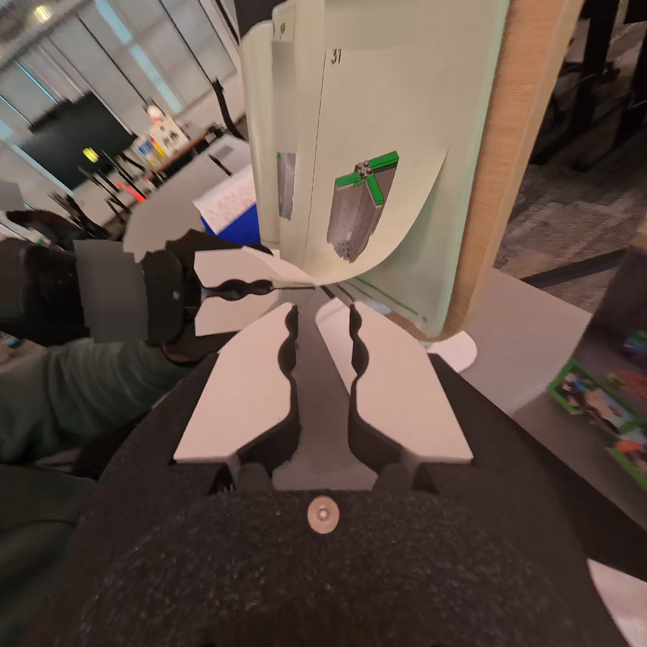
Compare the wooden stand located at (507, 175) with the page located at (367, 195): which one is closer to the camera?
wooden stand

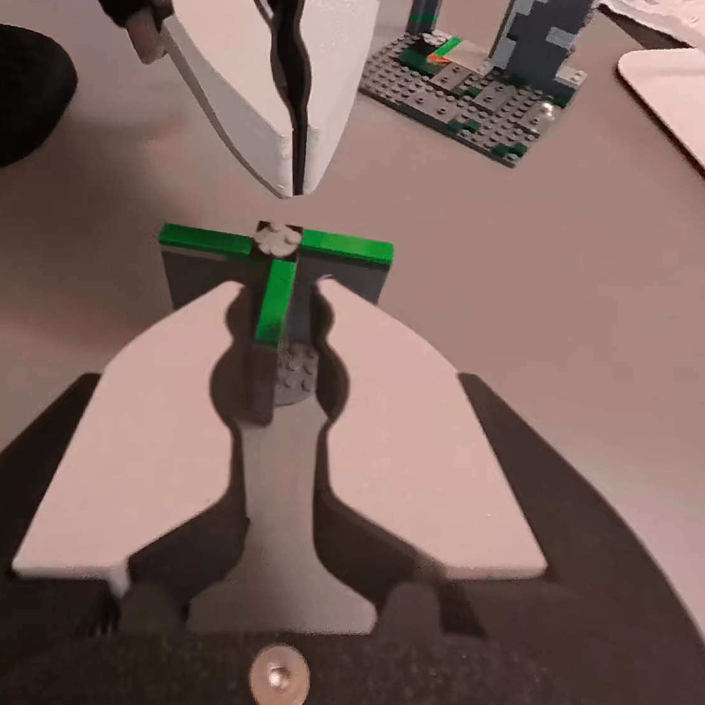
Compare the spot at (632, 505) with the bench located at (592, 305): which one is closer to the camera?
spot at (632, 505)

